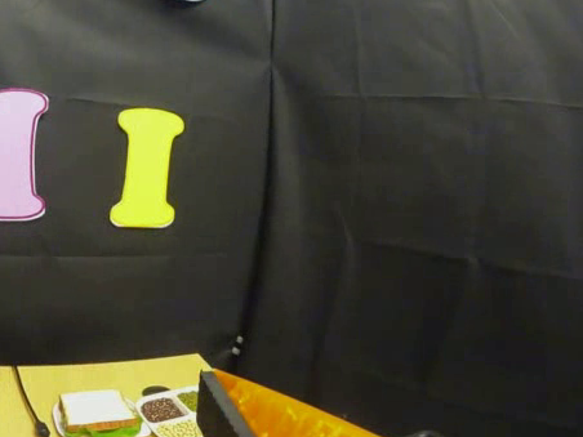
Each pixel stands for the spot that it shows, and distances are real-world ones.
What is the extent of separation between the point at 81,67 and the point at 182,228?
0.522m

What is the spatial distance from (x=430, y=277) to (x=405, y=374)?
0.931ft

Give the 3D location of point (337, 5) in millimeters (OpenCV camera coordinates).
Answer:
(182, -603, 977)

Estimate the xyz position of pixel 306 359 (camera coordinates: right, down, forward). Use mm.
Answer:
(77, 462, 1197)

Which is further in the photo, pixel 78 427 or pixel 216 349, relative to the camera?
pixel 216 349

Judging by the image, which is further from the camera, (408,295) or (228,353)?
(228,353)

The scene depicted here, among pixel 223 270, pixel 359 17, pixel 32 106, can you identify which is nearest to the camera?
pixel 32 106

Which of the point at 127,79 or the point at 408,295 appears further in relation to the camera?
the point at 408,295

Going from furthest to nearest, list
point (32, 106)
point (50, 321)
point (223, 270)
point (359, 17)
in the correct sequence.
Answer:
1. point (223, 270)
2. point (359, 17)
3. point (50, 321)
4. point (32, 106)

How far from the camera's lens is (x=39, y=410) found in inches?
20.93

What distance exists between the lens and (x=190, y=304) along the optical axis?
3.619 ft

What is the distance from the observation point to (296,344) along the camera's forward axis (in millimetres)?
1219

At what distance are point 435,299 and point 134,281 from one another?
743 millimetres

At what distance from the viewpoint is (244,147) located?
113.3 centimetres

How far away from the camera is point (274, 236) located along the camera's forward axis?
1196mm

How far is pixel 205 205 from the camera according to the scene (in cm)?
108.5

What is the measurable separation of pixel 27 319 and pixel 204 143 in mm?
663

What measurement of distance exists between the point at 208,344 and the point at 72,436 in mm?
704

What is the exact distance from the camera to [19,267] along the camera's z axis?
0.764 metres

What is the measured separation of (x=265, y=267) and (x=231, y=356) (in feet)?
1.099

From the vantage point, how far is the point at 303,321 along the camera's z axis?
120.2cm

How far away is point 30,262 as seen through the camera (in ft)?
2.557

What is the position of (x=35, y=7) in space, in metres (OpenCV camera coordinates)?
(-0.516, -0.552, 0.689)
